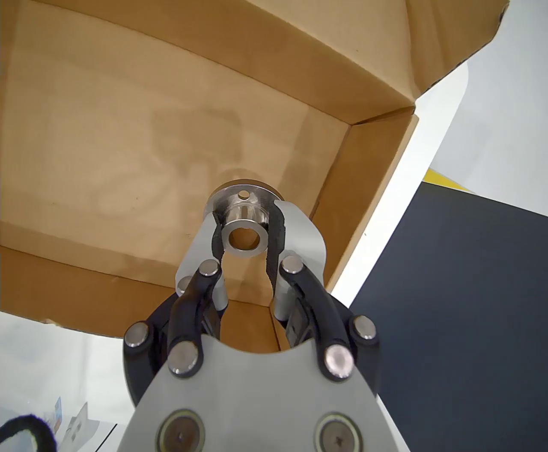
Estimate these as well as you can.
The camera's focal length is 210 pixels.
Camera-to-metal flanged bushing at (243, 209) range?
5 inches
Work out how far the metal flanged bushing at (243, 209) is from the surface at (89, 359).
11 inches
depth check: the surface at (338, 108) vs the surface at (209, 246), which is farther
The surface at (338, 108)
Which has the larger depth value, the surface at (482, 181) or the surface at (89, 359)?
The surface at (482, 181)
Is the surface at (426, 82) at less than 3 inches from the camera?
No
